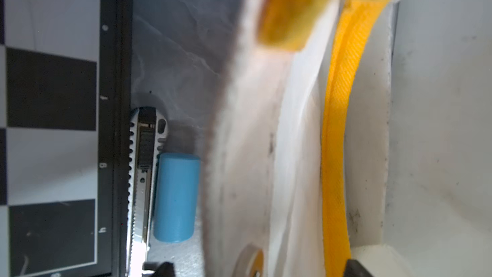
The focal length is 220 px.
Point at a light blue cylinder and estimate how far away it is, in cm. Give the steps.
Position in the image: (177, 197)
Edge pixels: (172, 242), (180, 153)
Apparent span = √((180 - 172)² + (242 - 153)²) = 89 px
True span ≈ 6.0 cm
Distance from the camera = focal length × true span / apparent span = 220 × 6.0 / 89 = 14.8 cm
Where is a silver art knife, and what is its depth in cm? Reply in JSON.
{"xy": [141, 191], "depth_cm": 15.9}
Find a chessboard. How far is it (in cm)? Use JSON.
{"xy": [33, 122], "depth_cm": 11.2}
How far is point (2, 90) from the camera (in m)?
0.105
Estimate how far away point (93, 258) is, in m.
0.129
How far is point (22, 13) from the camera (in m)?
0.107
